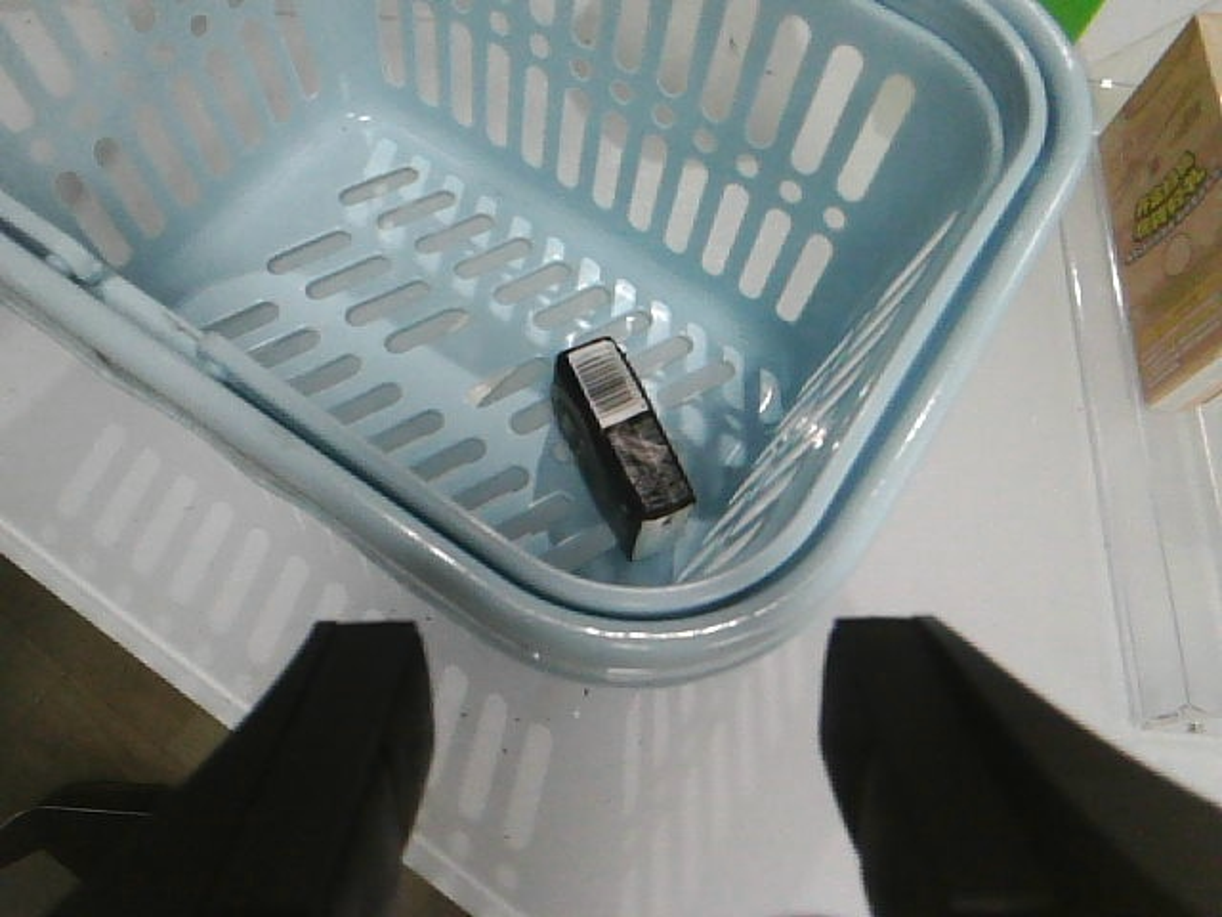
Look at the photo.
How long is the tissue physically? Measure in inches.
3.0 inches
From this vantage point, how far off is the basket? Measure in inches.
7.3 inches
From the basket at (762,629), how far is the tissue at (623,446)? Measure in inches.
6.1 inches
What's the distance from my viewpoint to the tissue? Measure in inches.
13.1 inches
